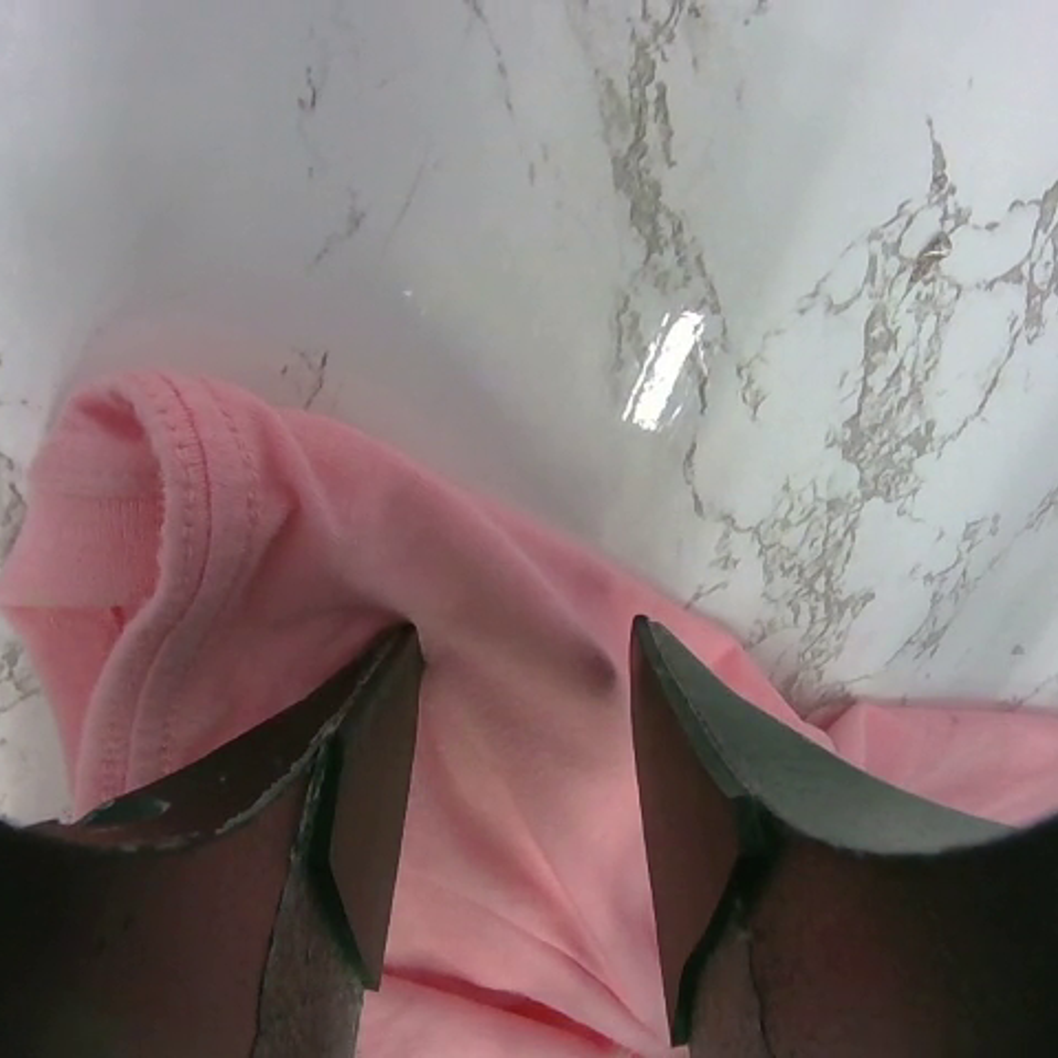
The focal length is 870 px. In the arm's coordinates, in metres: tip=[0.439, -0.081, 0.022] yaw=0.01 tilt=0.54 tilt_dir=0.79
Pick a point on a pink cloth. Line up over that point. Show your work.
Pink cloth: pixel (219, 541)
Spot straight below the gripper: (518, 640)
Offset right in the image: about -0.045 m
Offset up in the image: about 0.033 m
Image right, in the arm's axes = (cos(yaw), sin(yaw)) = (cos(0.01), sin(0.01)) = (1.000, 0.010)
Image up, in the arm's axes = (-sin(yaw), cos(yaw)) = (-0.010, 1.000)
Move = offset right * image right + offset up * image up = -0.045 * (1.000, 0.010) + 0.033 * (-0.010, 1.000) = (-0.045, 0.033) m
Target = tip + move = (0.439, -0.081) + (-0.045, 0.033) = (0.394, -0.048) m
Distance to move = sqrt((-0.045)^2 + 0.033^2) = 0.056 m
Lined up before moving (within 0.02 m)? 0.056 >= 0.02, so no
